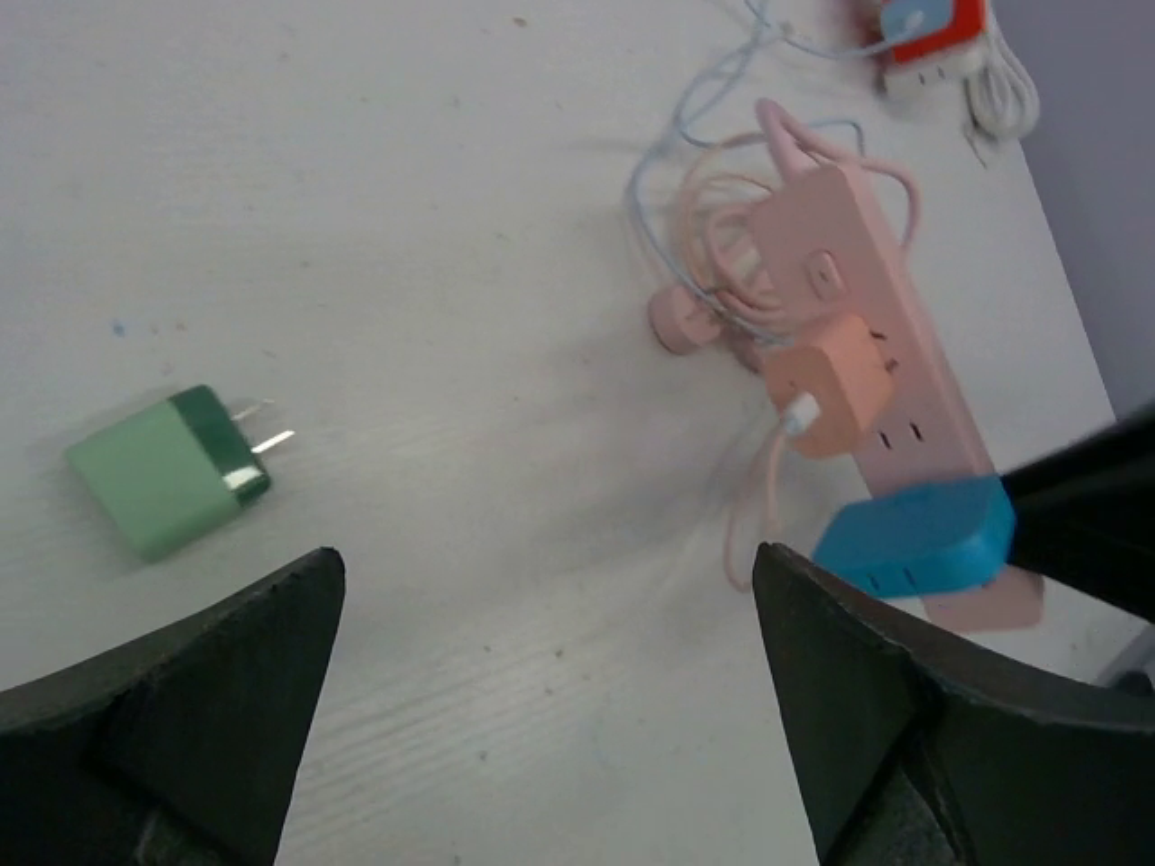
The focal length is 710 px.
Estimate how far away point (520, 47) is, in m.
0.353
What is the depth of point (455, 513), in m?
0.284
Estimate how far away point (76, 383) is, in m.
0.224
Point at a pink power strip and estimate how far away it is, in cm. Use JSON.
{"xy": [827, 248], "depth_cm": 26.1}
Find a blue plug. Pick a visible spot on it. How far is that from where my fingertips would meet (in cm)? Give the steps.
Where the fingertips would meet: pixel (550, 555), depth: about 14.8 cm
Blue plug: pixel (928, 540), depth: about 23.9 cm
Forward = object depth - fingertip depth = 23.9 - 14.8 = 9.1 cm
Right of the fingertips: about 12.4 cm
Down from the fingertips: about 1.0 cm
Distance = sqrt(forward^2 + right^2 + down^2) = sqrt(9.1^2 + 12.4^2 + 1.0^2) = 15.4 cm
